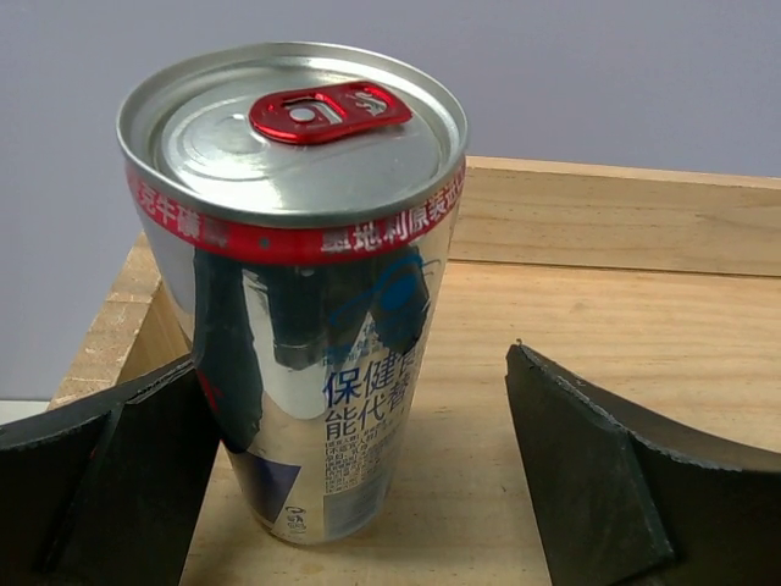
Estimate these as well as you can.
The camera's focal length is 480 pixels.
How far left or right of the fingertips is the silver-and-blue can @ [293, 293] (inches)? Just the number. Use signs: + is right. Not visible? Then just say "unknown". -0.3
